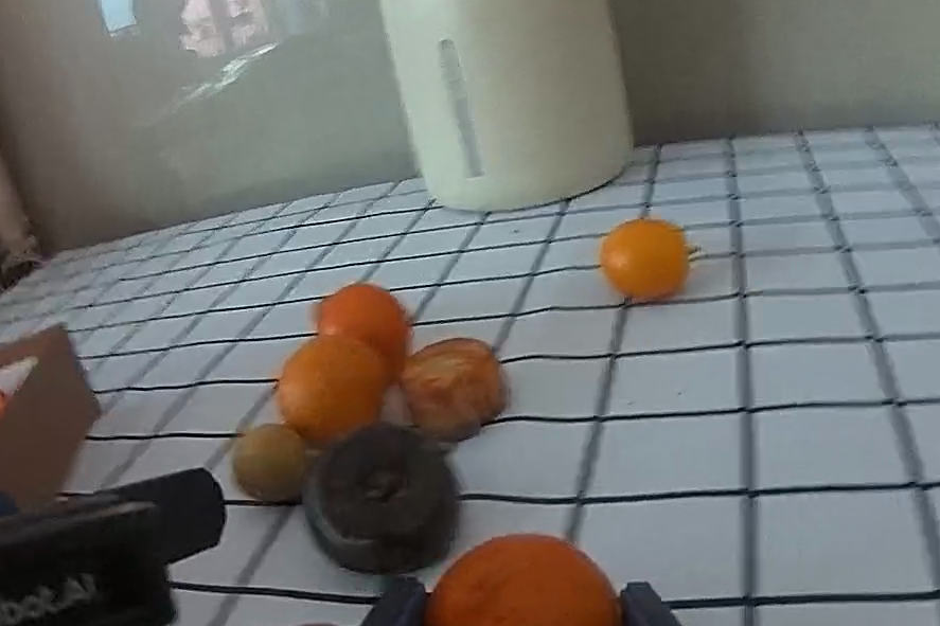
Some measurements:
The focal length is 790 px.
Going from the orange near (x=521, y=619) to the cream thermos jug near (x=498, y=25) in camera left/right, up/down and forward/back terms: 0.013 m to the left, 0.236 m up and 0.264 m forward.
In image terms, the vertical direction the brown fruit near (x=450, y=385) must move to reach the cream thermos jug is up.
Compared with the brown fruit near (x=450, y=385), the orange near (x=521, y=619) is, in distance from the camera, closer.
